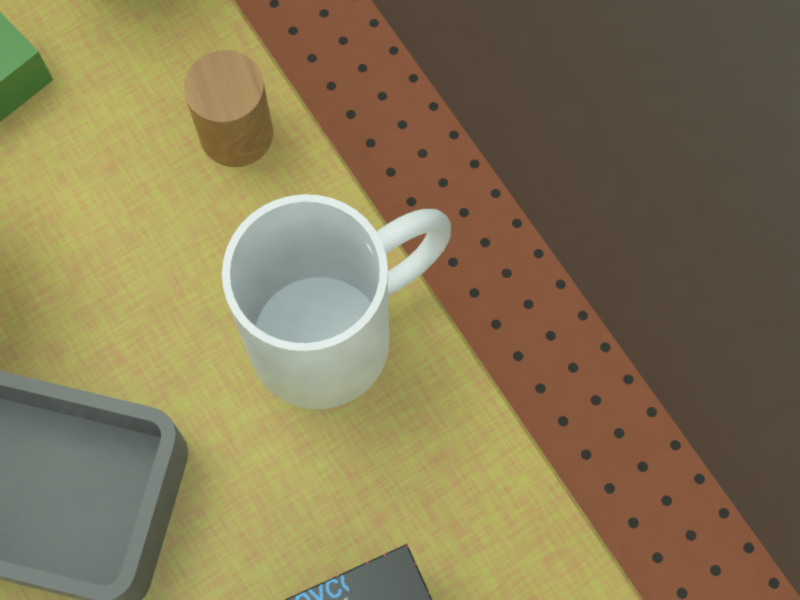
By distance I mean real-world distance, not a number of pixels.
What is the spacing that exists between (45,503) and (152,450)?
0.170 ft

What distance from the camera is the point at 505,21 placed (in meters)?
1.126

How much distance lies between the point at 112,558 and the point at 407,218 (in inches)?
7.80

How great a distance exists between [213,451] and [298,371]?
8.0cm

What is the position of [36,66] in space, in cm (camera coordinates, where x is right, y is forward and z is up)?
(-17.3, 64.5, 11.1)

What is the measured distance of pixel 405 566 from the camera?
20.52 inches

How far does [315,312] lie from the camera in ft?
2.043

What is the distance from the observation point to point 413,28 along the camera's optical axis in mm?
1368

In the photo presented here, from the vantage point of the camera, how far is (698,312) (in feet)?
3.588

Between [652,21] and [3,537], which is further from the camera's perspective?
[652,21]

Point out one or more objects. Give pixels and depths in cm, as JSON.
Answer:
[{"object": "cylinder", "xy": [229, 108], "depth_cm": 60.4}]

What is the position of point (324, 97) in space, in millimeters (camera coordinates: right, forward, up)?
(-79, 1413, 212)

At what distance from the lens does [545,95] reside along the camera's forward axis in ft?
3.728

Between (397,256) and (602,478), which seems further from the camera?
(602,478)

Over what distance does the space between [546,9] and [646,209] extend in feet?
0.579

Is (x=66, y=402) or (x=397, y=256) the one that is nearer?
(x=66, y=402)

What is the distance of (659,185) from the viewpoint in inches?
40.30

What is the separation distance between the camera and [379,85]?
4.651ft
